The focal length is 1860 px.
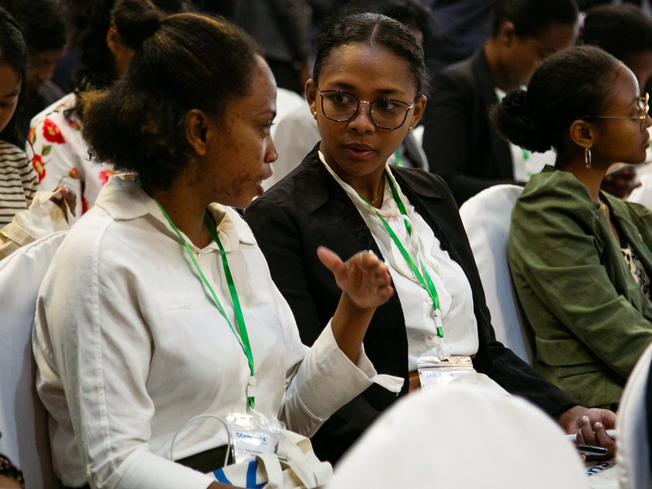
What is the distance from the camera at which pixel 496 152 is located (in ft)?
23.8

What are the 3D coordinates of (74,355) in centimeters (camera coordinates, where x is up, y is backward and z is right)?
(-18, -308, -42)

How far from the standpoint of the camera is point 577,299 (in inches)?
193

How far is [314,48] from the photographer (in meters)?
11.3

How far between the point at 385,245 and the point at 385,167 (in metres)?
0.39

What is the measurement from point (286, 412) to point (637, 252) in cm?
204

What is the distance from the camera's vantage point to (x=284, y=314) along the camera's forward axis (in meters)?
3.76

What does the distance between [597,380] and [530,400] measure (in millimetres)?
354

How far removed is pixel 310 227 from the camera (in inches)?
169

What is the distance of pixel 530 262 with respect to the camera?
5.04m

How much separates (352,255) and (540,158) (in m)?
3.25

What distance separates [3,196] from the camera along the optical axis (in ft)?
16.6

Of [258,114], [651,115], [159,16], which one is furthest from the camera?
[651,115]

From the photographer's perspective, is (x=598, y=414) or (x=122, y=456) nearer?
(x=122, y=456)

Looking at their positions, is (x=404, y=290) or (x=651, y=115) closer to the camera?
(x=404, y=290)

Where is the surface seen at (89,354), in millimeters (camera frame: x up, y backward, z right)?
(-180, -3067, -388)

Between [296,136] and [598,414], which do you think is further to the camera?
[296,136]

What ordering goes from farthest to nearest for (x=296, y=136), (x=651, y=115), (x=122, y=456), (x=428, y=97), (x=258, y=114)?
(x=651, y=115), (x=296, y=136), (x=428, y=97), (x=258, y=114), (x=122, y=456)

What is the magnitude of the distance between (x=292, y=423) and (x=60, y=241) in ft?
1.99

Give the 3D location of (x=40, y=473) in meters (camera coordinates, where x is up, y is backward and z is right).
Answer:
(-0.41, -3.35, -0.51)

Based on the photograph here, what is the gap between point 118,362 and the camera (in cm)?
309

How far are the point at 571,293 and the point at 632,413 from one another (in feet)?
7.60

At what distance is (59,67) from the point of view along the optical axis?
915 centimetres
